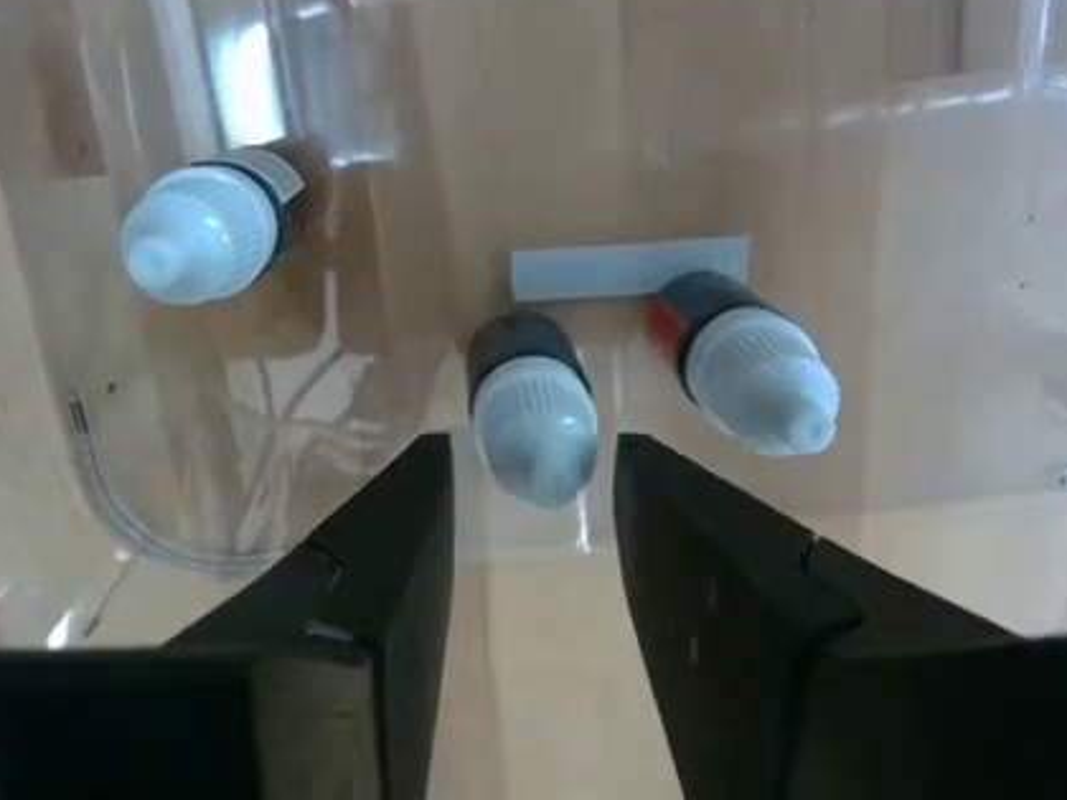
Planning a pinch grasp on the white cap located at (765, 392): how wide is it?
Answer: 17 mm
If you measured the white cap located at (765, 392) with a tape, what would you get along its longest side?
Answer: 23 mm
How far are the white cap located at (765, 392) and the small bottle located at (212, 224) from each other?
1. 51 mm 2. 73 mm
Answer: 2
